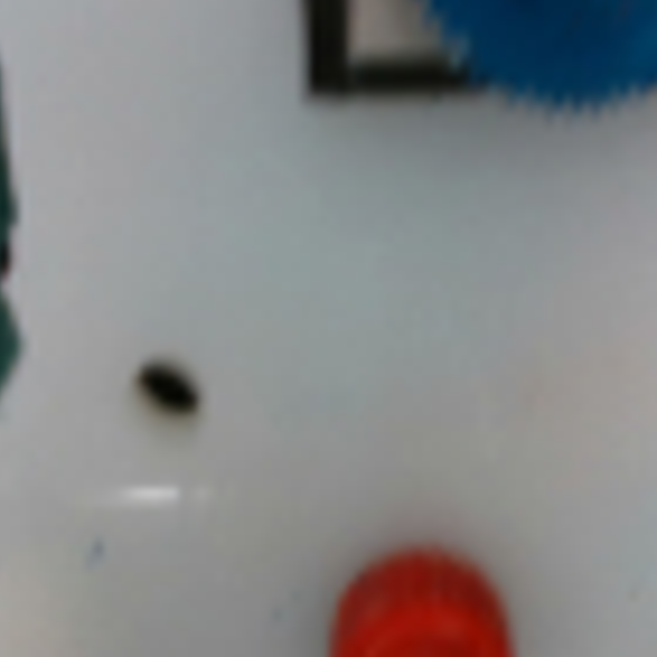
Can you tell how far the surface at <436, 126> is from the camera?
27.8 centimetres, roughly.
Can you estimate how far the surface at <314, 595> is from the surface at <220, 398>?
About 12.4 centimetres apart.
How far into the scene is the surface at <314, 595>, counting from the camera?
Roughly 36.3 centimetres from the viewpoint.
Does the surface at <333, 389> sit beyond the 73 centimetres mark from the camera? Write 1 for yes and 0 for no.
0
